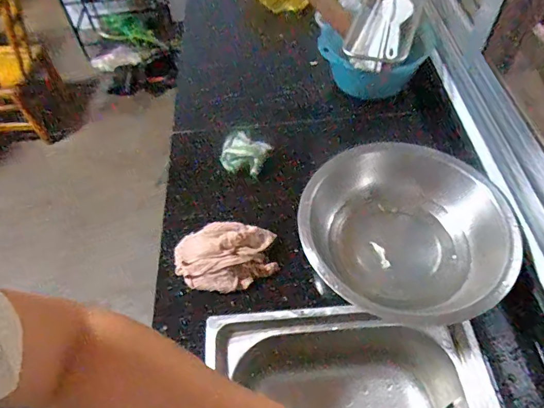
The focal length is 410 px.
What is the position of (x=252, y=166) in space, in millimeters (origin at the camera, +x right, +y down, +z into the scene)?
(-38, -73, 792)

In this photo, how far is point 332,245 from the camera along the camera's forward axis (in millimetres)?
695

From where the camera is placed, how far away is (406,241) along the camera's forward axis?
708 mm

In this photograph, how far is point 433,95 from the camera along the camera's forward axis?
791mm

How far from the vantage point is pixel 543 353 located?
56.8 centimetres

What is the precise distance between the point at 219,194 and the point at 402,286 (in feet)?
1.262

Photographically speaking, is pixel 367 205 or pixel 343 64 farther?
pixel 343 64

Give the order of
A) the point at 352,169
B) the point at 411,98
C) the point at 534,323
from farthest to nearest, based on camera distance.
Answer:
1. the point at 411,98
2. the point at 352,169
3. the point at 534,323

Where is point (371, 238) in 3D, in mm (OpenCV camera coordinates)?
(173, 61, 716)

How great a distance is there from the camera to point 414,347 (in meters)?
0.733

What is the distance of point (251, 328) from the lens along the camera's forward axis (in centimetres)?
63.4

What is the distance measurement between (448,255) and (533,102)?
362 millimetres

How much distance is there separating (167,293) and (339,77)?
1.732 feet

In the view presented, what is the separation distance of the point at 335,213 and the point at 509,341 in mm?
318

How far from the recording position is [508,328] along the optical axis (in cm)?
60.0

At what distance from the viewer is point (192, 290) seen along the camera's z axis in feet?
2.144

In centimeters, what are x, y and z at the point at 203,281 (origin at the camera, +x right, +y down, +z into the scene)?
(-10.9, 12.3, 65.0)

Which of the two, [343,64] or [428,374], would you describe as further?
[343,64]

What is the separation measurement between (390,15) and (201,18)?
52.9 cm

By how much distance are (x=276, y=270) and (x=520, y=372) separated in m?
0.374

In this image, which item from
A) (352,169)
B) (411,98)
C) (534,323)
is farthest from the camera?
(411,98)

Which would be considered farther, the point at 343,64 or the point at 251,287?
the point at 343,64

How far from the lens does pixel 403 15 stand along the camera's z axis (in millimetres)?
876
